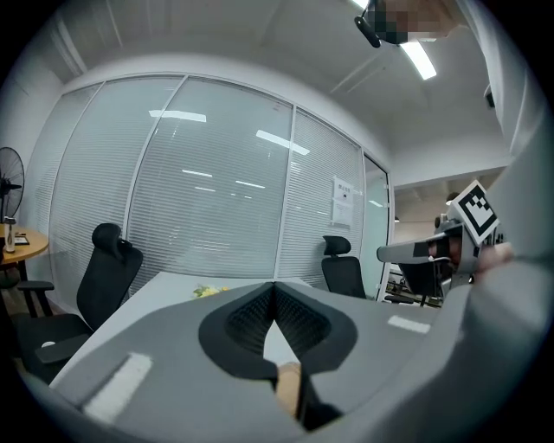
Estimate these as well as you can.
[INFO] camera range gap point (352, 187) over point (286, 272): 38.2 centimeters.
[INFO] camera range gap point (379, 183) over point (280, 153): 79.0 centimeters.
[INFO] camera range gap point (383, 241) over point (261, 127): 82.9 centimeters.
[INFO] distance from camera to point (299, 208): 105.7 centimeters.
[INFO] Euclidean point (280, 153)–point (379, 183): 185.9 centimeters.
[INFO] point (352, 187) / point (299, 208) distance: 82.5 centimeters.
